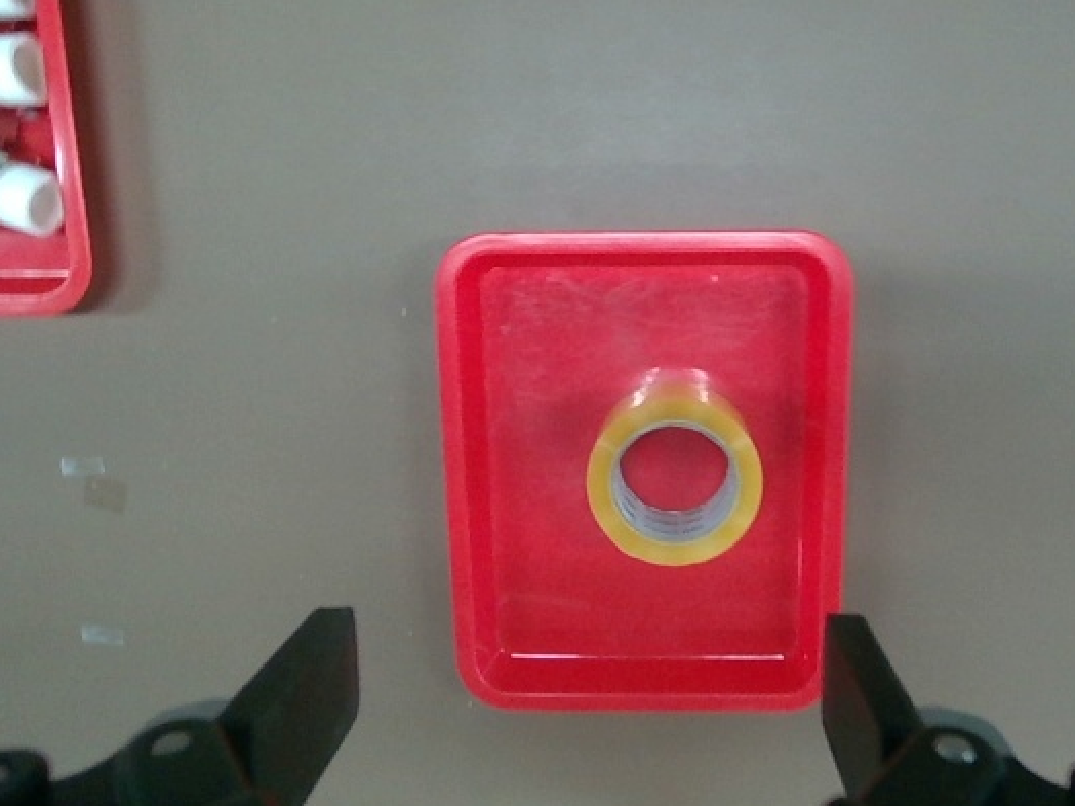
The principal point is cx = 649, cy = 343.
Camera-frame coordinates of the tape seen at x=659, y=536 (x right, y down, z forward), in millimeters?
(7, 126, 518)
